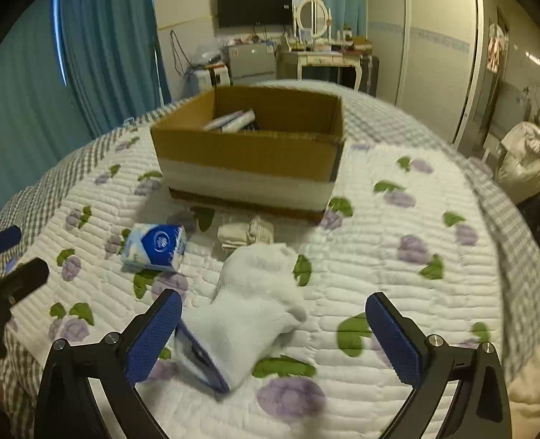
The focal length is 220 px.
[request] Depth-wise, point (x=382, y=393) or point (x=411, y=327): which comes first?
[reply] Point (x=411, y=327).
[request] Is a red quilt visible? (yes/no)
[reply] No.
